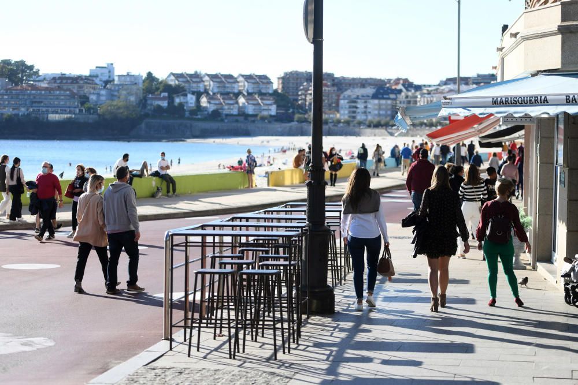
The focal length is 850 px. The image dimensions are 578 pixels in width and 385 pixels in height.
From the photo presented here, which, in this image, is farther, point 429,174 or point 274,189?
point 274,189

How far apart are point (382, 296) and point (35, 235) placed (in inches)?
359

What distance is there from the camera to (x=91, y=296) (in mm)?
11445

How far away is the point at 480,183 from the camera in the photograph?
14961mm

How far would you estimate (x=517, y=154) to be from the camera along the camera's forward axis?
36.8 metres

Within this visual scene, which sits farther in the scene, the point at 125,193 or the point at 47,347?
the point at 125,193

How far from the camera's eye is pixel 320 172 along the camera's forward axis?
9883mm

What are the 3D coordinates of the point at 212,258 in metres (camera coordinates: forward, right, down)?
(9.31, -0.84, 0.73)

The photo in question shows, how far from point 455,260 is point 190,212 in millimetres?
11197

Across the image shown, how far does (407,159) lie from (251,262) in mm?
35419

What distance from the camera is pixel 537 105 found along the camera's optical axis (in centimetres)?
905

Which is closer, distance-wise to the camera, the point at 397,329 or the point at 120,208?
the point at 397,329

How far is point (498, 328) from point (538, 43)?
4683 millimetres

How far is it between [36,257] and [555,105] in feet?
32.4

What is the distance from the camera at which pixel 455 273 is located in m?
13.3

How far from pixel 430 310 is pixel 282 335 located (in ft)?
9.23

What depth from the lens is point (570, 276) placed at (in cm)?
991

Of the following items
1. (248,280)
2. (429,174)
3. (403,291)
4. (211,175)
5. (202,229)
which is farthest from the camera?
(211,175)

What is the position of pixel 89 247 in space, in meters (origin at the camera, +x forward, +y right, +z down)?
(11.95, -2.81, 0.77)

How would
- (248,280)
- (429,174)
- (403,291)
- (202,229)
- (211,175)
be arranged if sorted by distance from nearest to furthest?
(248,280) < (202,229) < (403,291) < (429,174) < (211,175)

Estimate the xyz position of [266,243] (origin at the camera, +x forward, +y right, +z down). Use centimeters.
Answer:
(969, -25, 59)

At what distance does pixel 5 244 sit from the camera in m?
17.3

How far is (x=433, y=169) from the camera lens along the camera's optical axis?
15859mm
